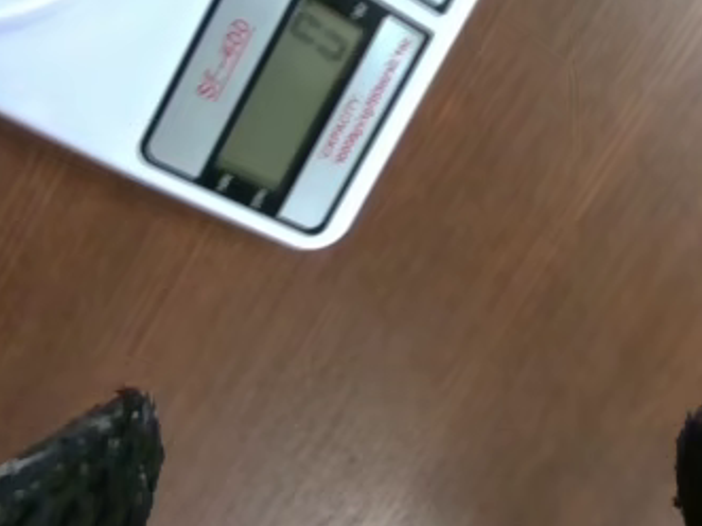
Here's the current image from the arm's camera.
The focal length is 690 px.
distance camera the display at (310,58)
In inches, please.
7.4
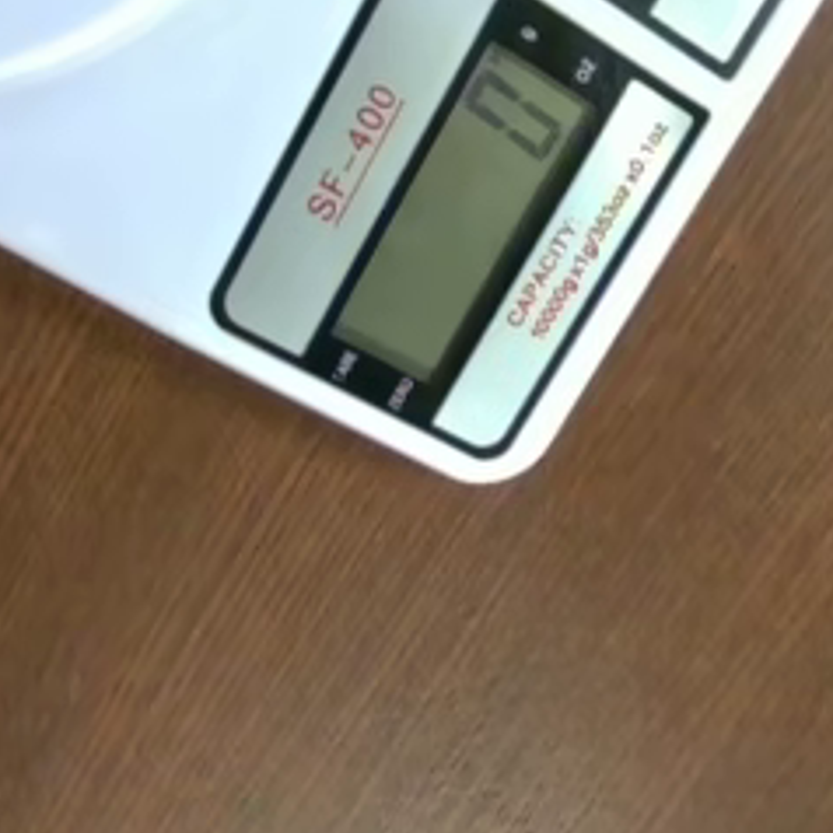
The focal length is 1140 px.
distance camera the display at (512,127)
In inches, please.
7.0
